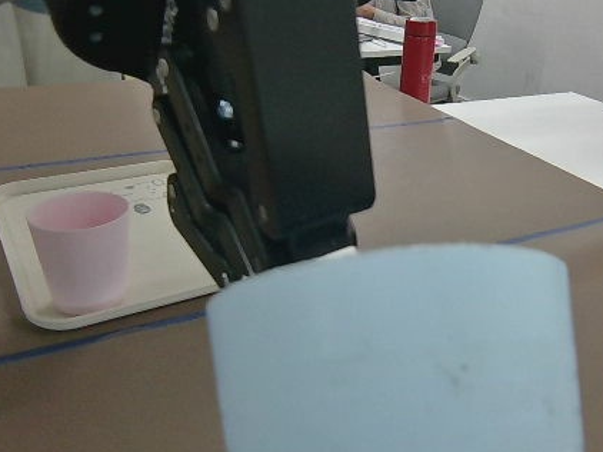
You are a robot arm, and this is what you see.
Need the pale pink IKEA cup at x=89, y=249's length. Answer in cm.
10.3 cm
farther from camera: the red bottle at x=419, y=49 or the pale pink IKEA cup at x=89, y=249?
The red bottle
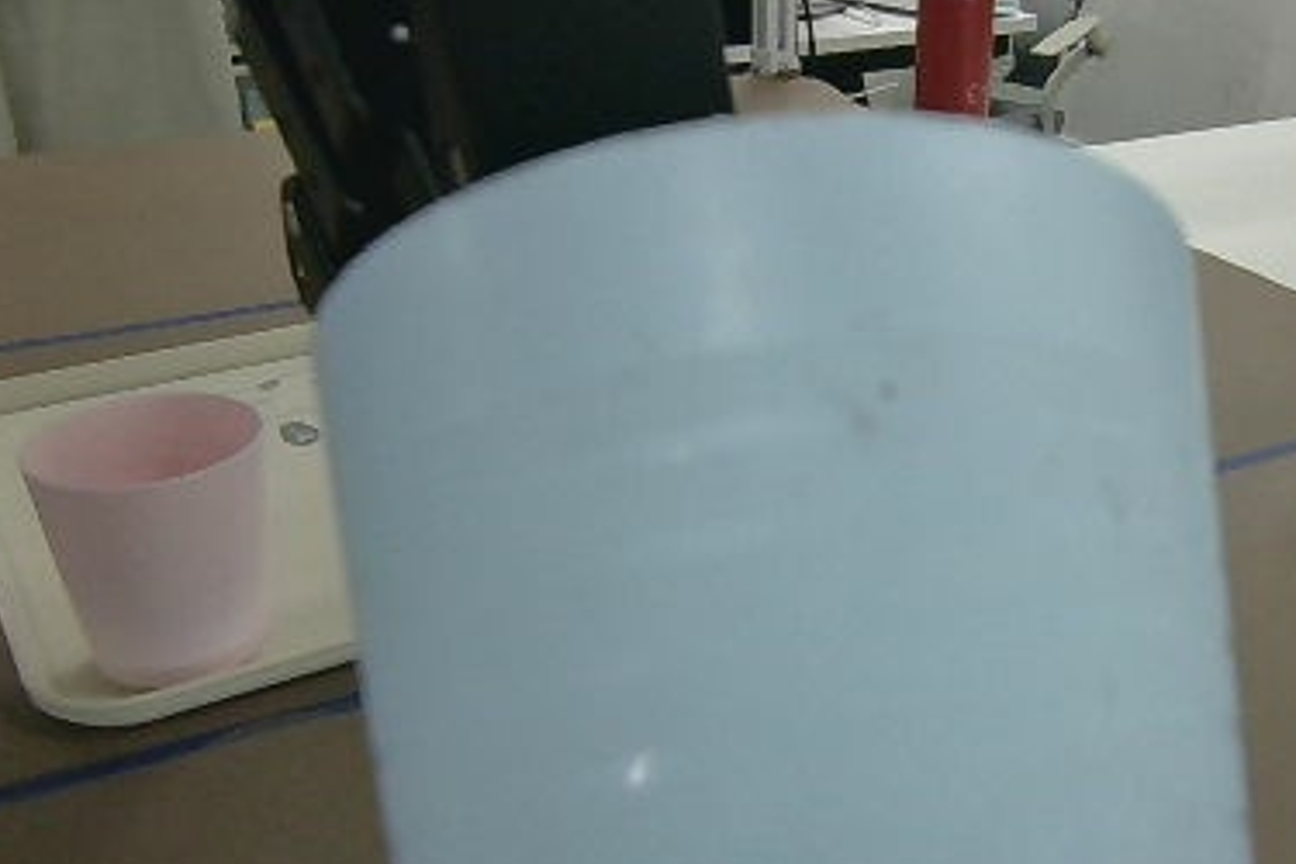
farther from camera: the pale pink IKEA cup at x=146, y=492 or the light blue cup at x=768, y=451?
The pale pink IKEA cup
